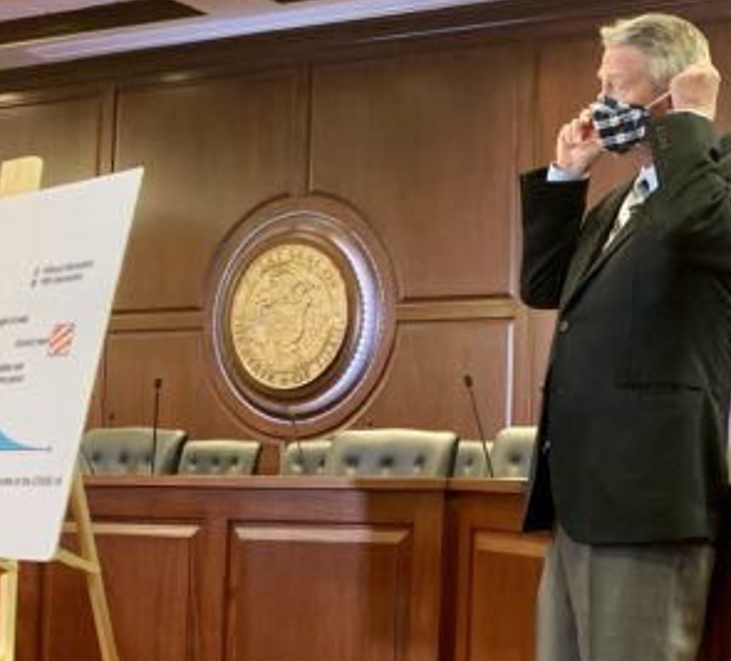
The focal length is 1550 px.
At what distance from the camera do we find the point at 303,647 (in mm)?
3492

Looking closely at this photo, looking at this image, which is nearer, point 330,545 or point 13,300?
point 13,300

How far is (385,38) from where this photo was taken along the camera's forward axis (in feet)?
25.9

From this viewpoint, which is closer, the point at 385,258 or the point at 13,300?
the point at 13,300

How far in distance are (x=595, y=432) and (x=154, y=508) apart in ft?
6.52

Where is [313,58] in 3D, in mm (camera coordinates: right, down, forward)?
(-262, -1400, 8132)

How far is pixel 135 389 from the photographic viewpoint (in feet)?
27.5

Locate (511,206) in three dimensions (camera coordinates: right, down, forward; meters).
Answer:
(0.70, -0.59, 7.40)

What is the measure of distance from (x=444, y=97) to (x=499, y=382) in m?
1.47

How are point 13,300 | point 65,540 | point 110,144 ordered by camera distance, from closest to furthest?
point 13,300
point 65,540
point 110,144

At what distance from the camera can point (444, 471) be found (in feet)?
15.7

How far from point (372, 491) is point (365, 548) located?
0.42 ft

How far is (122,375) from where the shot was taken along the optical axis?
844 cm

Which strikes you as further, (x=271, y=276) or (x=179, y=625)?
(x=271, y=276)

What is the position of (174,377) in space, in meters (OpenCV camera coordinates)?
(-1.00, 0.25, 8.30)

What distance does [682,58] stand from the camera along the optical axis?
2093 millimetres

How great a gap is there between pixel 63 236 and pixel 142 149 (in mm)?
6210

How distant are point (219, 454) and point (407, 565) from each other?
3.01 m

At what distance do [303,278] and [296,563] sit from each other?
4.46 meters

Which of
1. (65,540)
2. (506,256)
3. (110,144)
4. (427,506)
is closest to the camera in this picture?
(427,506)

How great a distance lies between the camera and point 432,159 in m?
7.70

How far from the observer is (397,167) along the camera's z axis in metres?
7.79

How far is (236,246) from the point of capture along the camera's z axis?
26.9ft
